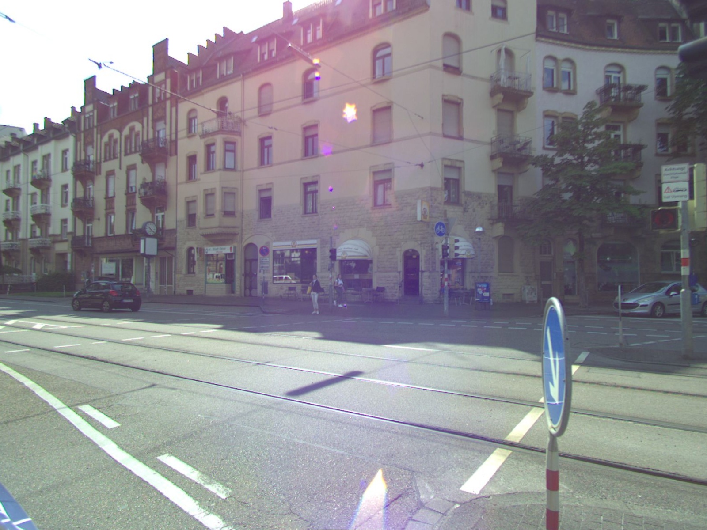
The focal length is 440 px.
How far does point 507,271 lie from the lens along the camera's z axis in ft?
80.8

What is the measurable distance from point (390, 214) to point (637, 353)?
16.4 m

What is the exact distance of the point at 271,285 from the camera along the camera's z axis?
28.2 m

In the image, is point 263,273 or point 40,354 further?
point 263,273

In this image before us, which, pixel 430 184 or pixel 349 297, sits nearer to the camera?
pixel 430 184

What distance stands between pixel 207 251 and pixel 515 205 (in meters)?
20.7

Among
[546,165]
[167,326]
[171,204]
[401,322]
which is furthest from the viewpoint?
[171,204]

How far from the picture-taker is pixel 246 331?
463 inches

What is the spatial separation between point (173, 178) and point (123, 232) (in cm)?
816

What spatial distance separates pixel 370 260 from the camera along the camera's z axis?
29527mm

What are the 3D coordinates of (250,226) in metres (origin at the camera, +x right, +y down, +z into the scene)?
(-6.90, -2.49, 29.34)

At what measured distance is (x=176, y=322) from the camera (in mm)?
14377

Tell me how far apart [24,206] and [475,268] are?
51.4 m

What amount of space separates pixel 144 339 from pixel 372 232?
15824 mm

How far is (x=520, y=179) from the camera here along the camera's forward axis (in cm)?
2526

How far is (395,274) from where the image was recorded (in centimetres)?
2348

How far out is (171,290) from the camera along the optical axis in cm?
3451

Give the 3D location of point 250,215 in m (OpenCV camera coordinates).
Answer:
(-6.93, -3.22, 29.46)

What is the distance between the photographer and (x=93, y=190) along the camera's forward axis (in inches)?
1611

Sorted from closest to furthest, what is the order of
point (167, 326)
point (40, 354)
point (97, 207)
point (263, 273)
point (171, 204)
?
point (40, 354) < point (167, 326) < point (263, 273) < point (171, 204) < point (97, 207)

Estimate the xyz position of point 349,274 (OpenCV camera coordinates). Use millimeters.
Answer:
(-255, 565, 25574)

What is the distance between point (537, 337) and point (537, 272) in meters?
15.7
